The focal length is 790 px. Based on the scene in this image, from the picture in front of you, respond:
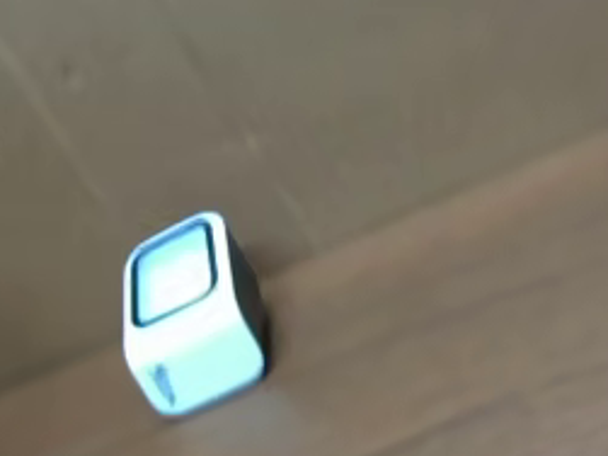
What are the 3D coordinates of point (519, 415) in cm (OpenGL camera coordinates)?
(10.6, -9.2, -38.9)

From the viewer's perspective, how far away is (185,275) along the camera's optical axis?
22.28 inches

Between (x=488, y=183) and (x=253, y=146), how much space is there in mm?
189

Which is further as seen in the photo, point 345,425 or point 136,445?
point 136,445

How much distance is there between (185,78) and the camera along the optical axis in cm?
61.9

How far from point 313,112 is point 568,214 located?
0.21 meters

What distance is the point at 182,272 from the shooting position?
0.57 metres

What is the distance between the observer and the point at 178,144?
2.116ft

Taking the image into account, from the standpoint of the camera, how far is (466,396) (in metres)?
0.42

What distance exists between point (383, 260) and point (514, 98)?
15.7cm

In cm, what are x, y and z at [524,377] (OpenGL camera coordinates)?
(11.5, -7.7, -41.2)

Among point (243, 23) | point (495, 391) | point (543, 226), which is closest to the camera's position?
point (495, 391)

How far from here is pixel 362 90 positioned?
0.61 m

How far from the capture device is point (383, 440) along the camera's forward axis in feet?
1.40

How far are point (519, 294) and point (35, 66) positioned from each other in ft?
1.37

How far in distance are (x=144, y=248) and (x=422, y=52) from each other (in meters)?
0.26

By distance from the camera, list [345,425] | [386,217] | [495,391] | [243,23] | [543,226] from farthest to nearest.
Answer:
[386,217]
[243,23]
[543,226]
[345,425]
[495,391]

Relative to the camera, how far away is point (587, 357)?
0.40 metres

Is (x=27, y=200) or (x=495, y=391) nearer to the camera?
(x=495, y=391)

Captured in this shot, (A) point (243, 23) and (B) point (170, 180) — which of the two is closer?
(A) point (243, 23)

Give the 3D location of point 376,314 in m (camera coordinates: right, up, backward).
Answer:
(0.049, -0.058, -0.539)

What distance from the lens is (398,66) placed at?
0.59 m

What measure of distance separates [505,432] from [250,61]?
0.35 metres
